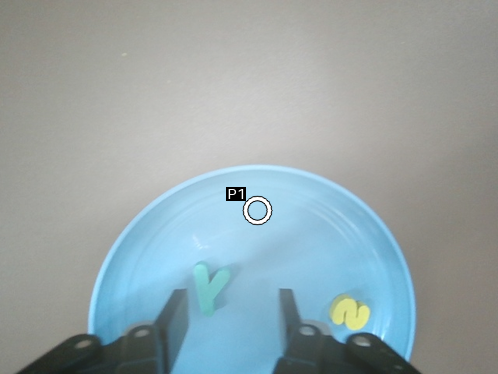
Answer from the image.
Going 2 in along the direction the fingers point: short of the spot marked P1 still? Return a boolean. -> False
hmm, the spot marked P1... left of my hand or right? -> right
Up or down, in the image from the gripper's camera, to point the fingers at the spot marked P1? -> up
